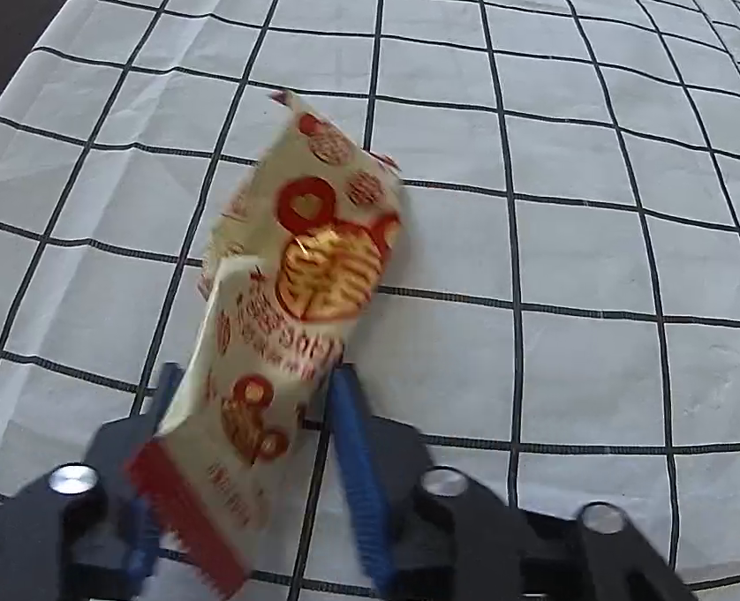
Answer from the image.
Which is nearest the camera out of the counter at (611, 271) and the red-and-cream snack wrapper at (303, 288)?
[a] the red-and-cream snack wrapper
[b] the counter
a
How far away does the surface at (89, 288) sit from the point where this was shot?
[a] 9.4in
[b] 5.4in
b
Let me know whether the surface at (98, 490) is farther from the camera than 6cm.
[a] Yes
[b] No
a
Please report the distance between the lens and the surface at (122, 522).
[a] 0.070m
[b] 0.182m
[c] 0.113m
a
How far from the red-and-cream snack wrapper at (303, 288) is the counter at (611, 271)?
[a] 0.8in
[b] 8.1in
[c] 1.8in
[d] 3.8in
d
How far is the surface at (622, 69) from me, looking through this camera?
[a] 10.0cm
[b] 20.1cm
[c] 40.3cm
b
